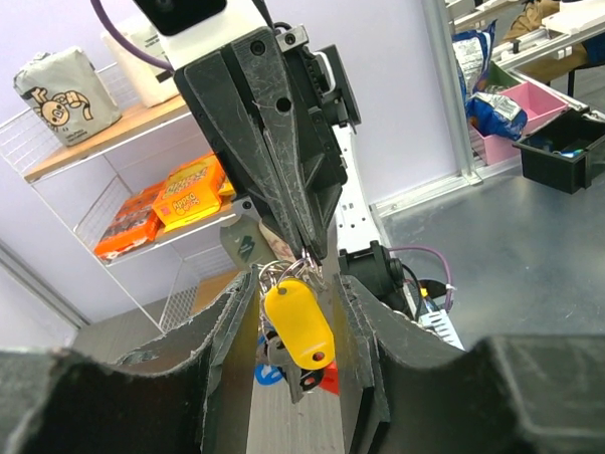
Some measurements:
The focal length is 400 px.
- more remote of pixel (529, 46) and pixel (362, 401): Pixel (529, 46)
- pixel (266, 453) camera distance: 21.2 inches
- range to pixel (102, 410): 1.5 inches
- pixel (77, 191) z distance from camera: 30.2 inches
- estimated depth of pixel (96, 215): 26.0 inches
- pixel (498, 79) depth from viewpoint: 38.6 inches
